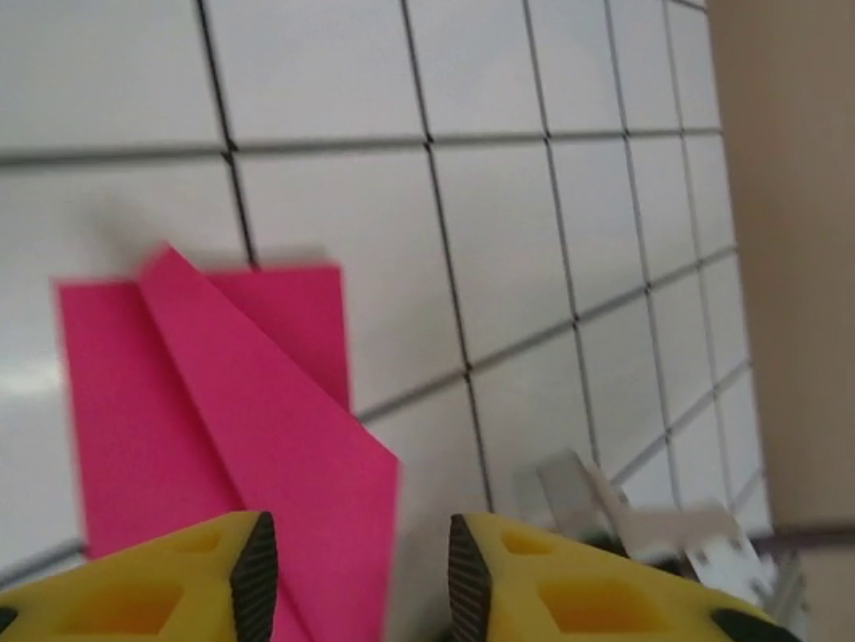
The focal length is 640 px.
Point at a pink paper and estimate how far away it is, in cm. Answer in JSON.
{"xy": [301, 459], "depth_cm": 20.0}
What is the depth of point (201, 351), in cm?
18.5
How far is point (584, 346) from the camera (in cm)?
35.1
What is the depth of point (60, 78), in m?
0.167
